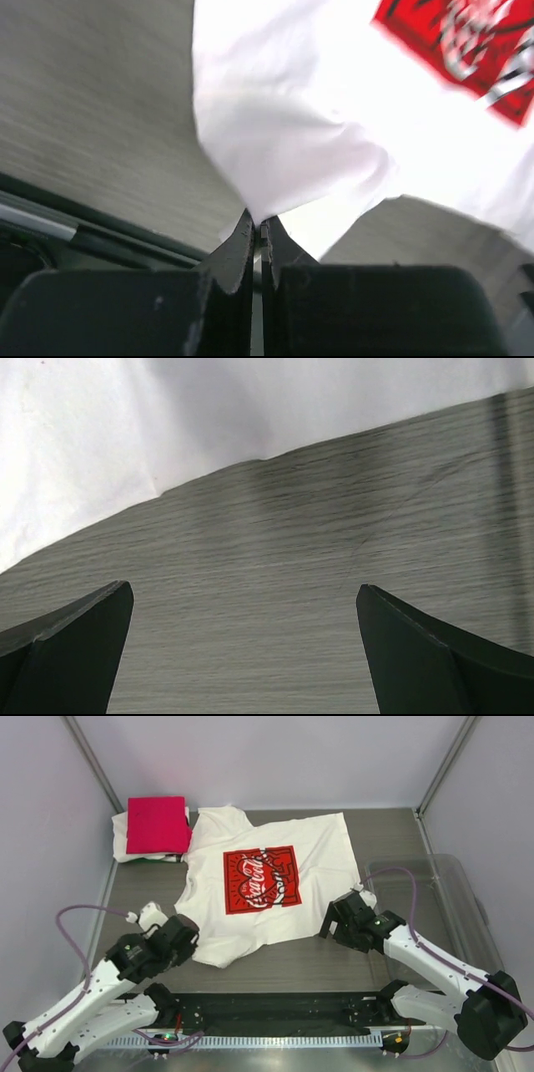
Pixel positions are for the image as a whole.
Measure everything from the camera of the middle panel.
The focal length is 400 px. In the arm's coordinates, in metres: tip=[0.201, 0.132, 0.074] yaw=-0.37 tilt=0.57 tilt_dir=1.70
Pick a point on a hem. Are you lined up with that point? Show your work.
Hem: pixel (262, 455)
Spot straight below the gripper: (278, 538)
Gap right in the image ≈ -0.009 m
Gap up in the image ≈ 0.042 m
Image right, in the arm's axes = (cos(yaw), sin(yaw)) = (cos(-0.37), sin(-0.37)) = (0.932, -0.362)
Image up, in the arm's axes = (-sin(yaw), cos(yaw)) = (0.362, 0.932)
Move = gap right · image right + gap up · image up = -0.009 · (0.932, -0.362) + 0.042 · (0.362, 0.932) = (0.007, 0.042) m
Target = tip + move = (0.201, 0.132) + (0.007, 0.042) = (0.208, 0.174) m
Length of the move = √(0.007² + 0.042²) = 0.043 m
Lined up (within 0.02 m)? 0.043 ≥ 0.02, so no
